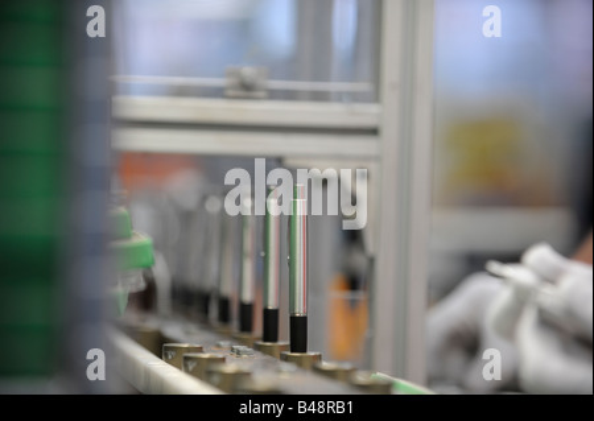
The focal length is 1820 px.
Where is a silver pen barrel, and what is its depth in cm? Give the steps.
Location: (298, 271)
Edges: (298, 185), (298, 351)
Size in the image = 351 - 185 = 166 px
Actual size ~ 10.9 cm
Distance from the camera = focal length * actual size / size in the image = 1820 * 10.9 / 166 = 119.5 cm
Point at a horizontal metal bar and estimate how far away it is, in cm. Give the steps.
Location: (244, 112)
Edges: (112, 107), (379, 118)
Size in the image = sqrt((379 - 112)**2 + (118 - 107)**2) = 267 px
Actual size ~ 27.3 cm
Distance from the camera = focal length * actual size / size in the image = 1820 * 27.3 / 267 = 186.1 cm
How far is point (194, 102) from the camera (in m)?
1.86
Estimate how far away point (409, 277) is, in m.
1.83
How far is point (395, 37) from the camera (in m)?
1.80
